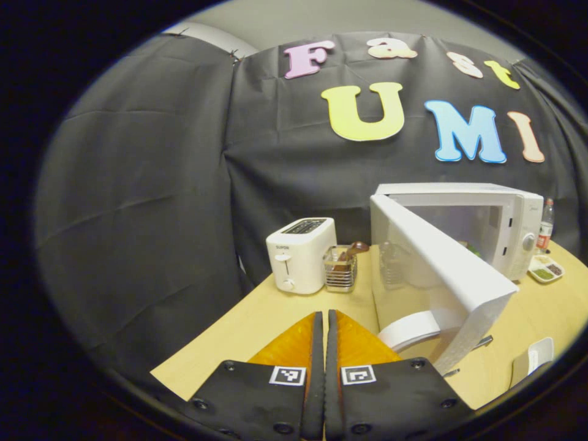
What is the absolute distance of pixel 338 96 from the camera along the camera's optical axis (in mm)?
665

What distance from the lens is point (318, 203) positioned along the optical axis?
785mm

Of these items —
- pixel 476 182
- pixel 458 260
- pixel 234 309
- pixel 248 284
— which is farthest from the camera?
pixel 248 284

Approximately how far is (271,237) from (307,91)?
2.483ft

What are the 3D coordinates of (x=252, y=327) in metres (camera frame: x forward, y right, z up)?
(0.372, -0.102, -0.268)

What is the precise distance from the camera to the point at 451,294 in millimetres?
73

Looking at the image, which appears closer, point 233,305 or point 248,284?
point 233,305

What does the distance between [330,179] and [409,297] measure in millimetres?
660

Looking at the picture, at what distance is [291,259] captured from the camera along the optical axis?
1.512 ft

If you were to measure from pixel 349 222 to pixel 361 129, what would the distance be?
43.1 cm

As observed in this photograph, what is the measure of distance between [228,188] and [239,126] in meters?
0.358

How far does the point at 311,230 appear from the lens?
505 millimetres

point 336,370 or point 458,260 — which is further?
point 458,260

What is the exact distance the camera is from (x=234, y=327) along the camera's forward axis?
37.3 centimetres

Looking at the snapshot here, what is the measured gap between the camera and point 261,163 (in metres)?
0.829

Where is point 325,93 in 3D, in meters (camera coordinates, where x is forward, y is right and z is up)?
(0.682, 0.111, 0.635)

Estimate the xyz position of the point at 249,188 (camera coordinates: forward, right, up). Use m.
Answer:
(0.894, -0.211, 0.167)

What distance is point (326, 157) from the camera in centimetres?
73.6

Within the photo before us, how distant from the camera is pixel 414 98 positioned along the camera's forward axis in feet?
1.806

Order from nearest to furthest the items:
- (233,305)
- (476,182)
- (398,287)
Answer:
(398,287)
(476,182)
(233,305)

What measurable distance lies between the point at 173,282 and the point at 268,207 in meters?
0.550

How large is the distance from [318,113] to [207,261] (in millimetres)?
849
